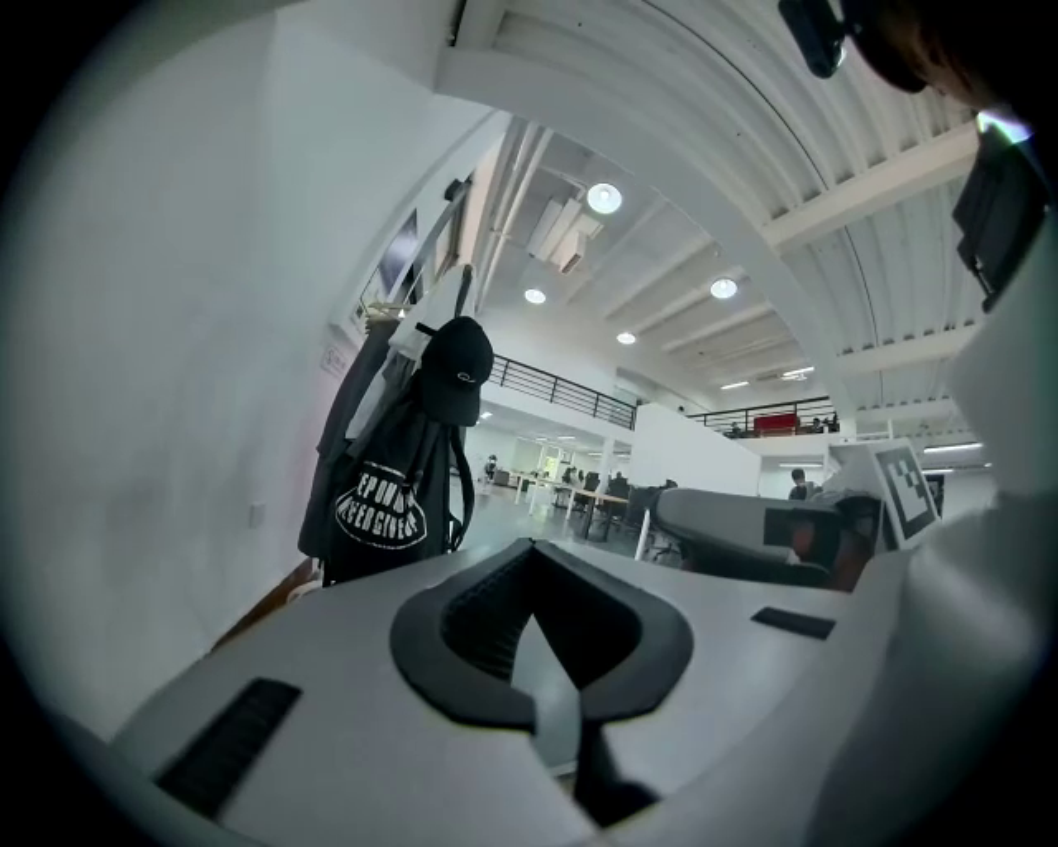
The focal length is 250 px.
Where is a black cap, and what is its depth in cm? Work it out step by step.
Position in the image: (457, 358)
Edges: (422, 360), (486, 378)
Size in pixels = √((486 − 422)² + (378 − 360)²) = 66 px
True size ≈ 15.0 cm
Distance = focal length × true size / size in pixels = 250 × 15.0 / 66 = 56.8 cm
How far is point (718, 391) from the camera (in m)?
7.608
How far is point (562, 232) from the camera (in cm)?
402.8
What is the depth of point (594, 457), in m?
7.034
